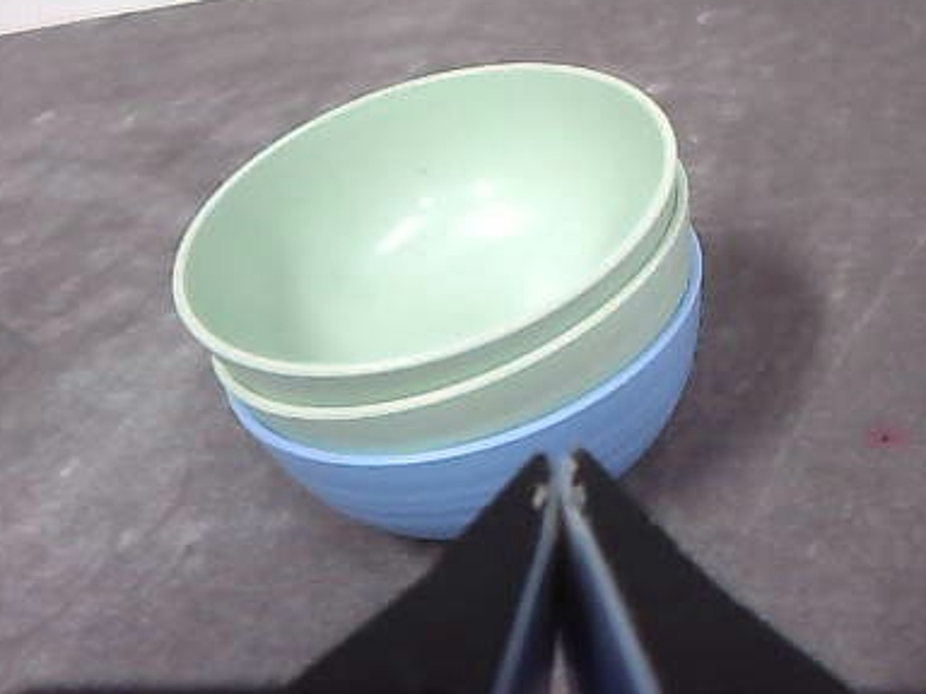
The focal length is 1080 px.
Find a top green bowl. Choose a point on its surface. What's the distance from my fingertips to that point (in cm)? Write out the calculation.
Where the fingertips would meet: at (560, 480), depth ≈ 13.4 cm
Top green bowl: at (459, 213), depth ≈ 36.8 cm
Forward = object depth - fingertip depth = 36.8 - 13.4 = 23.4 cm
Right of the fingertips ≈ -3.5 cm
Down from the fingertips ≈ -4.6 cm
Straight-line distance = √(forward² + right² + down²) = √(23.4² + (-3.5)² + (-4.6)²) = 24.1 cm
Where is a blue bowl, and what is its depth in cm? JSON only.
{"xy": [428, 492], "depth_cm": 25.8}
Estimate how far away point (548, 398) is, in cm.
25.1
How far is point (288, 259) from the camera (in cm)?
32.8
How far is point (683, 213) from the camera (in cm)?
27.4
